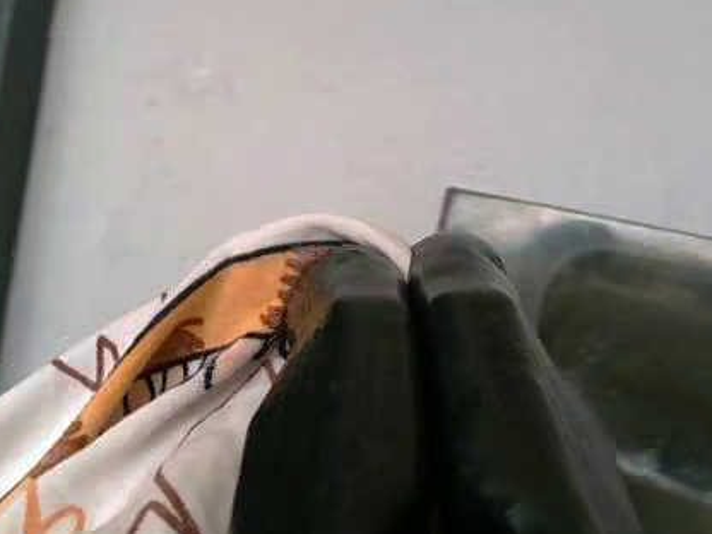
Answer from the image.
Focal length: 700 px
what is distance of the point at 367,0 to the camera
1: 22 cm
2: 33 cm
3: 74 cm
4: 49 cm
4
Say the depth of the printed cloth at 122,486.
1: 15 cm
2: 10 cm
2
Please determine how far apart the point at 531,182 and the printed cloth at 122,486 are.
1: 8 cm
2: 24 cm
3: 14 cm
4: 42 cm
4
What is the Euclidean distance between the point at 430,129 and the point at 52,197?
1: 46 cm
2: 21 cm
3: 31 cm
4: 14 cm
3
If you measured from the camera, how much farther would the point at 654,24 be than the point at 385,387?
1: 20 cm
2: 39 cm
2
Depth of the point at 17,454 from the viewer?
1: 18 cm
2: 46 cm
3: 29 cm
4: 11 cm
4
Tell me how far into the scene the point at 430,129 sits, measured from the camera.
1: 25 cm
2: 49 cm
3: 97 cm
2
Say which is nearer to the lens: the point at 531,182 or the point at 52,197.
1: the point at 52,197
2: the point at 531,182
2
